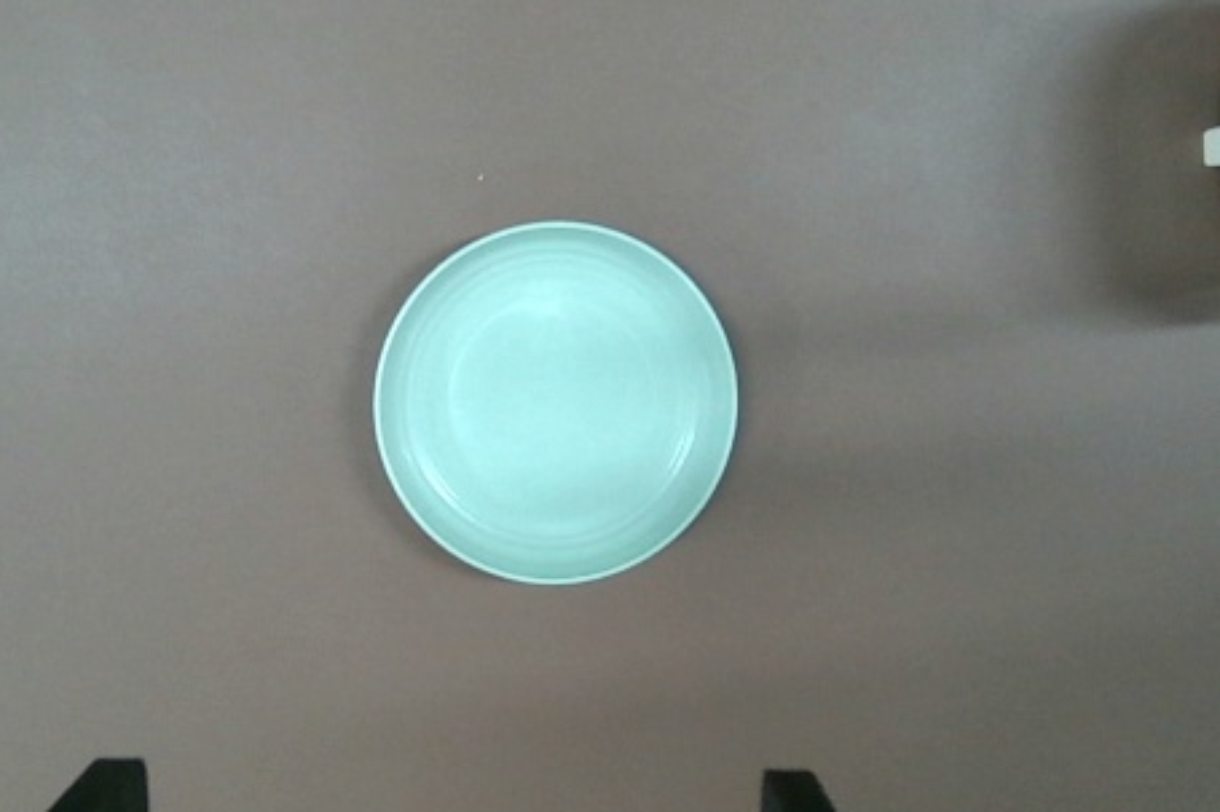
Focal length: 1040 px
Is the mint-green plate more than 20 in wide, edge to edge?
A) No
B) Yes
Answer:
A
